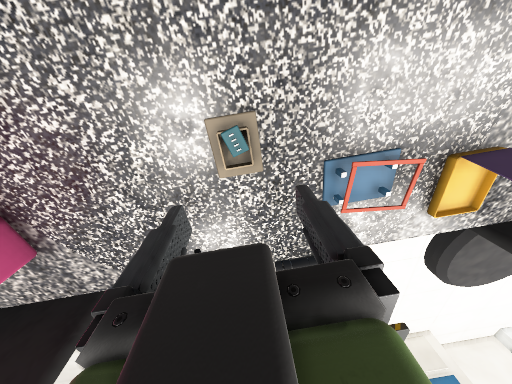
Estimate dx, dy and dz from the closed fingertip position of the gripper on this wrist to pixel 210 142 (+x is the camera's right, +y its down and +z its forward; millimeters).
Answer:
(-60, -94, 131)

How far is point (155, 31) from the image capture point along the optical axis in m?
0.226

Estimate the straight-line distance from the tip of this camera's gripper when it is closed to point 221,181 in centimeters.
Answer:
18.3

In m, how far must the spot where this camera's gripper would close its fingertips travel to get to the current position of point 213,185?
0.189

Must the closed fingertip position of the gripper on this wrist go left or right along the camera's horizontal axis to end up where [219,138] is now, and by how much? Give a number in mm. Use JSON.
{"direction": "left", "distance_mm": 44}

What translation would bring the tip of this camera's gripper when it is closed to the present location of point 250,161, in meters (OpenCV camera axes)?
(0.003, -0.067, 0.151)

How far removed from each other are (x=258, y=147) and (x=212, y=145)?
75 millimetres

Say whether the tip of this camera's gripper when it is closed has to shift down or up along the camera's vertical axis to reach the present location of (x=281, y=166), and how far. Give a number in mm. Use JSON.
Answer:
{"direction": "up", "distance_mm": 61}

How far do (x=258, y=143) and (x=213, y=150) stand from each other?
7.4 centimetres

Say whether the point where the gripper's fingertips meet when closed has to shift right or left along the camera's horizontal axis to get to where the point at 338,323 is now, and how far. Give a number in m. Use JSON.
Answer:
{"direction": "right", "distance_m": 0.037}

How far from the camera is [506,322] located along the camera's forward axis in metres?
2.523

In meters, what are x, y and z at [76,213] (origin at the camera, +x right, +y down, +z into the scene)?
(-0.335, 0.040, 0.336)

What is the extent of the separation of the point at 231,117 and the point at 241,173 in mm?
92

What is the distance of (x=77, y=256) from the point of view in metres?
0.384

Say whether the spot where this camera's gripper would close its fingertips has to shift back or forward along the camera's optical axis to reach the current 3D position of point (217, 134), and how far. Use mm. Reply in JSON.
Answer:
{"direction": "forward", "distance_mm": 112}

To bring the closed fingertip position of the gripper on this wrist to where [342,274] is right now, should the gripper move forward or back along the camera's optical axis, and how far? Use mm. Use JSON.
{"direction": "back", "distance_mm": 92}

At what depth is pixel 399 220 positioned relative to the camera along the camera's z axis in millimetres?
412

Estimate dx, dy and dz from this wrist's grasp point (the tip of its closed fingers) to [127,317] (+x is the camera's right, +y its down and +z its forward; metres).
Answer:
(-0.032, 0.029, -0.095)

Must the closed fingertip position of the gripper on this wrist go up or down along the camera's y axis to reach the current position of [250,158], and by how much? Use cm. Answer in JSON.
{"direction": "up", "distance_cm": 7.1}

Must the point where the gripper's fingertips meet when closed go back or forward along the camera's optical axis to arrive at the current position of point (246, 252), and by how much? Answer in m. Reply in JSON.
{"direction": "back", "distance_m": 0.105}
